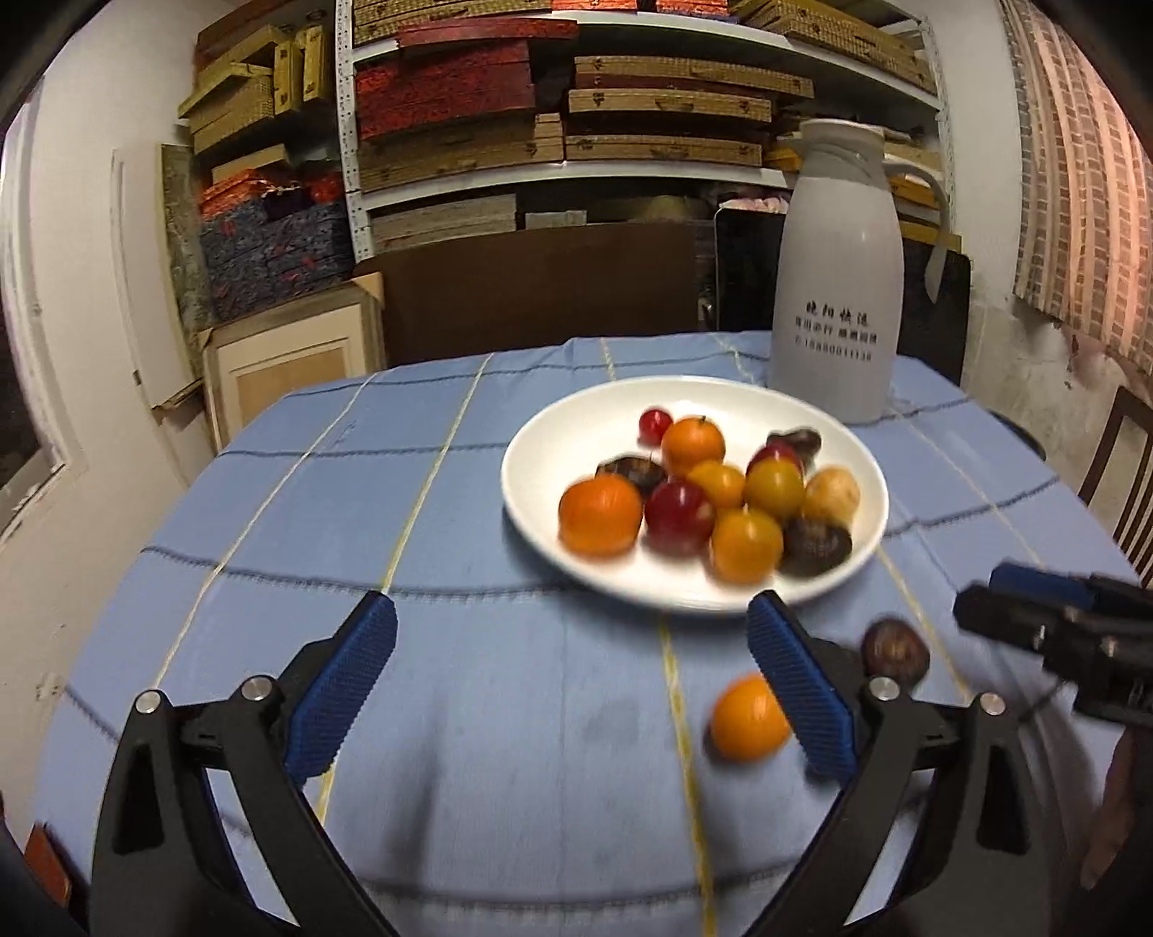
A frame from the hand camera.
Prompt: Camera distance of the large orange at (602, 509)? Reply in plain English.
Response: The estimated depth of the large orange at (602, 509) from the camera is 9 inches.

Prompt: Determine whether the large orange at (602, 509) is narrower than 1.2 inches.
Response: No.

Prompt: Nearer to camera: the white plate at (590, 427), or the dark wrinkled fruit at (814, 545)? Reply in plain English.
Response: Comparing the white plate at (590, 427) and the dark wrinkled fruit at (814, 545), the smaller distance from the camera belongs to the dark wrinkled fruit.

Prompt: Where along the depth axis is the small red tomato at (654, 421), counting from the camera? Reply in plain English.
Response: Relative to the camera, the small red tomato at (654, 421) sits at a depth of 13 inches.

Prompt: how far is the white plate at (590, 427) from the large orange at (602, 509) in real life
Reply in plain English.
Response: The distance separating the large orange at (602, 509) and the white plate at (590, 427) is roughly 6 inches.

